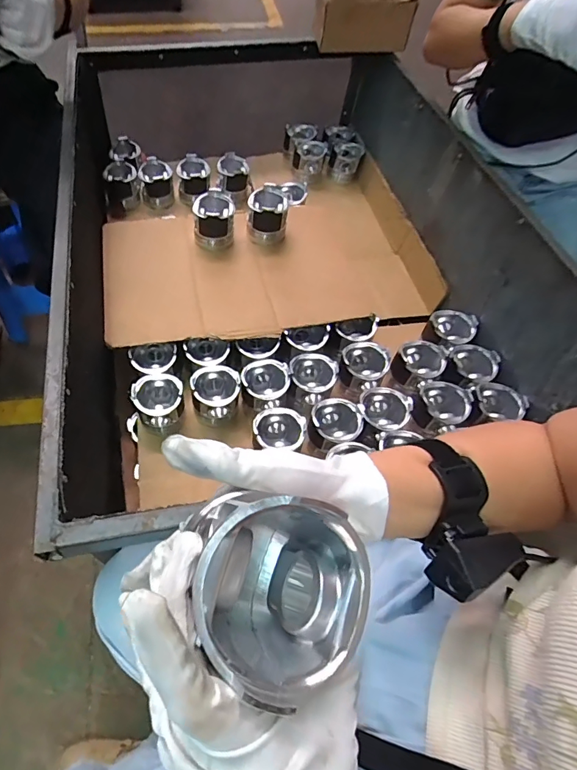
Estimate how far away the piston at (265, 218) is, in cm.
92.5
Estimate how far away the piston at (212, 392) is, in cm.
76.7
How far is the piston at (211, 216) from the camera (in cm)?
89.1
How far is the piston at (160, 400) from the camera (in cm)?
75.8
